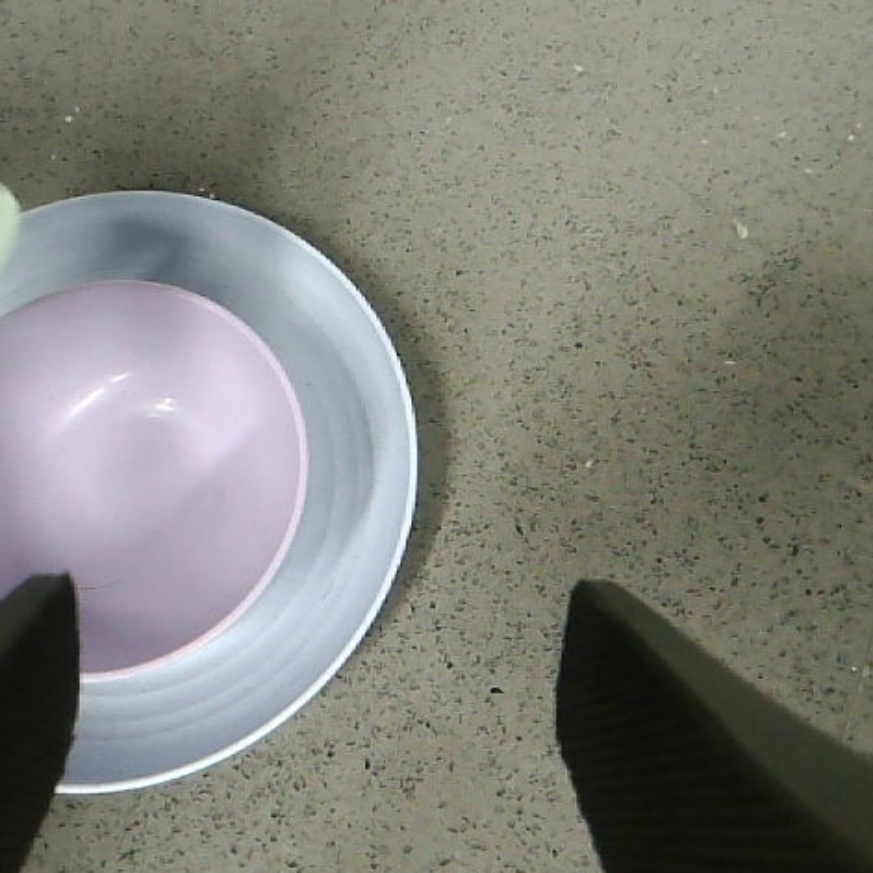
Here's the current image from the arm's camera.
### Is the bowl @ <164, 718> leftwards compared to the claw? Write 1 for yes and 0 for no.
1

### What's the depth to the bowl @ <164, 718>? (in millimeters)
315 millimeters

### Determine, in the wrist camera frame, whether the TCP must shift up or down to point straight at the bowl @ <164, 718>.
down

